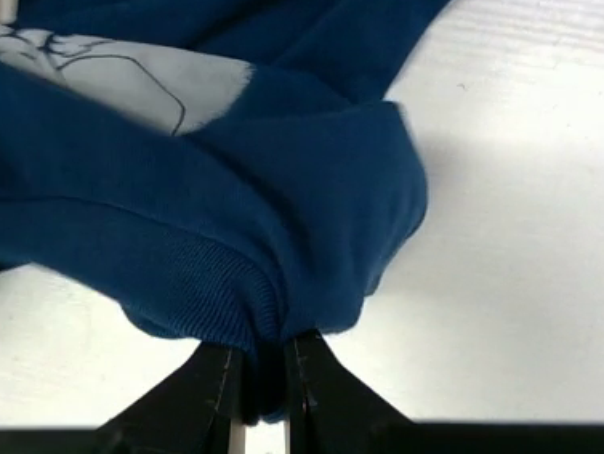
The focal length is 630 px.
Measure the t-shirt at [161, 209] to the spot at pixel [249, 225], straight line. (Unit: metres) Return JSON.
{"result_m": 0.028}
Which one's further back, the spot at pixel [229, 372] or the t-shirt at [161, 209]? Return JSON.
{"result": "t-shirt at [161, 209]"}
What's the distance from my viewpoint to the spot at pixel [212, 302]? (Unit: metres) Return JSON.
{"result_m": 0.134}
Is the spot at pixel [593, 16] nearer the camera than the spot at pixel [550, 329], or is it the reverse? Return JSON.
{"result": "spot at pixel [593, 16]"}
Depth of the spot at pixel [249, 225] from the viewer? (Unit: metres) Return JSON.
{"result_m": 0.149}
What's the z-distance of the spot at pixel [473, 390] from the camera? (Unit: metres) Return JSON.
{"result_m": 0.315}
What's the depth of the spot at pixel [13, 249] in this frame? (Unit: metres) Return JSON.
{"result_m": 0.187}
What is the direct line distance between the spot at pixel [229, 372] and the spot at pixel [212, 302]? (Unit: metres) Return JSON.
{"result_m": 0.031}
